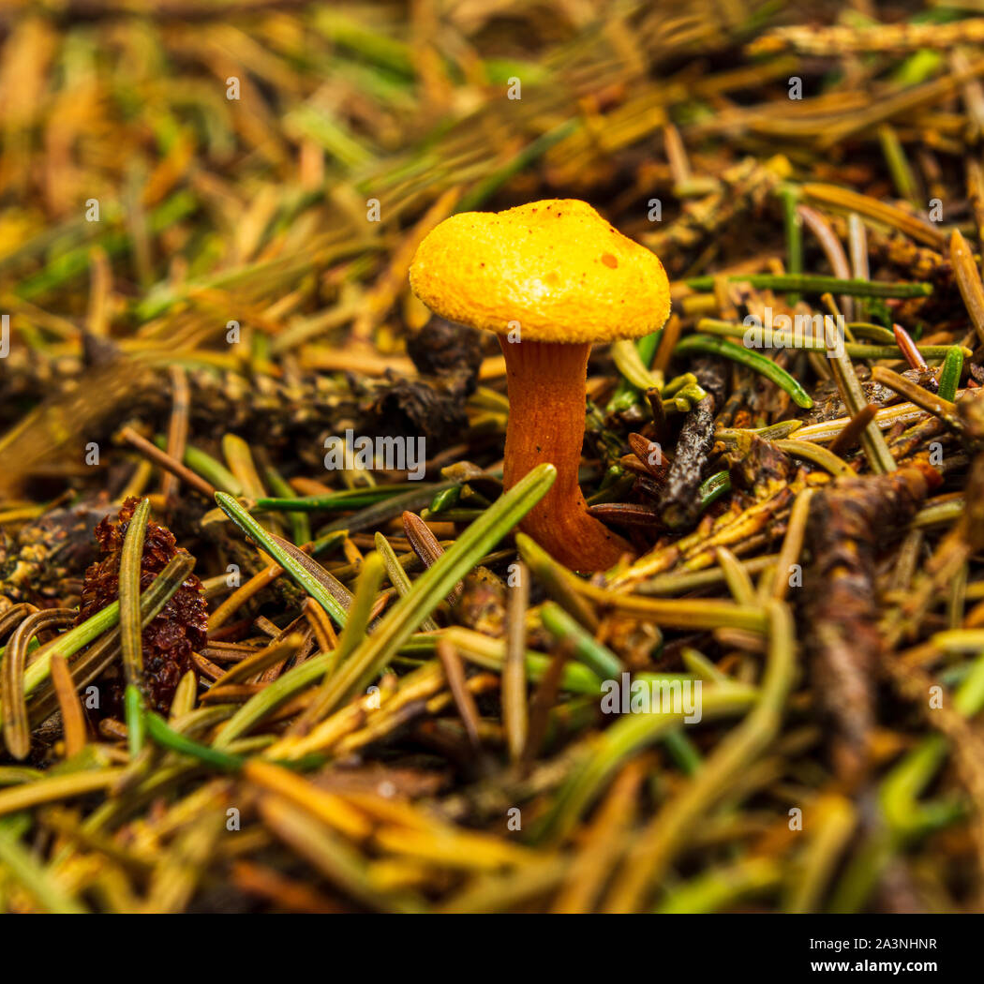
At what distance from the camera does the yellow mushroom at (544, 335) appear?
The camera is 7.9 centimetres from the yellow mushroom at (544, 335).

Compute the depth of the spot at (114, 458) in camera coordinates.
The camera is 11.3 centimetres from the spot at (114, 458).

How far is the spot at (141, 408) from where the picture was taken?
Looks like 11.3 centimetres.

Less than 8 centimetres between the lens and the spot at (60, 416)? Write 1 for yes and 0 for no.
0

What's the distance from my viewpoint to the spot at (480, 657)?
The spot at (480, 657) sits about 7.9 centimetres away.

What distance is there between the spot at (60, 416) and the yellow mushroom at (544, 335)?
It comes to 5.2 centimetres.

